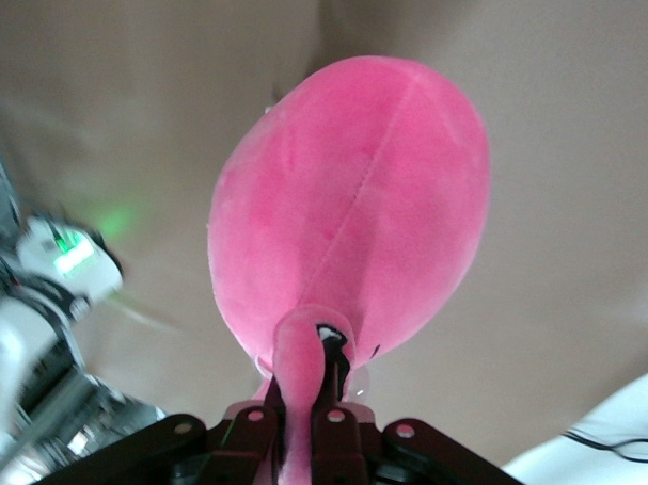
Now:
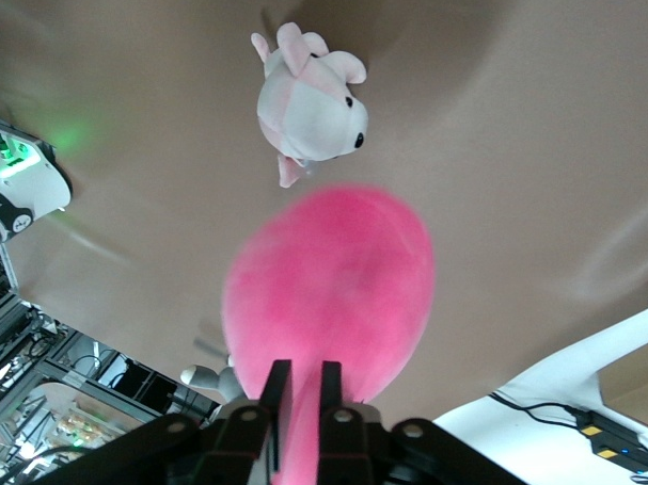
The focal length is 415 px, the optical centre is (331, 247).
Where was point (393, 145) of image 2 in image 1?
hidden
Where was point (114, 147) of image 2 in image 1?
[154, 226]
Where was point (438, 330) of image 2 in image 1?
[495, 370]
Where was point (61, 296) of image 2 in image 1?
[121, 369]
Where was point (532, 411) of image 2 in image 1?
[618, 450]
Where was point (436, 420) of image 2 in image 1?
[510, 465]
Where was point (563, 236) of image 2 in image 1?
[614, 259]
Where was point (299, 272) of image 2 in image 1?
hidden
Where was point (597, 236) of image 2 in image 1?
out of view
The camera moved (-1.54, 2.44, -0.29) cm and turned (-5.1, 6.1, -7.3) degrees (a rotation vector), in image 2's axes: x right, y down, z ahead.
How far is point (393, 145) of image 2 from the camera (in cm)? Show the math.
Same point in image 1: hidden, so can't triangulate
Depth by eye ≈ 54.9 cm
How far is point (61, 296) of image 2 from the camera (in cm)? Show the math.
Same point in image 1: (121, 369)
Lens distortion: small
With the camera's turn undone = (121, 369) rotated by (5.1, -6.1, 7.3) degrees = (55, 305)
Parallax in y = 305 - 296 = 9 px, too small to triangulate
Depth by eye ≈ 125.9 cm
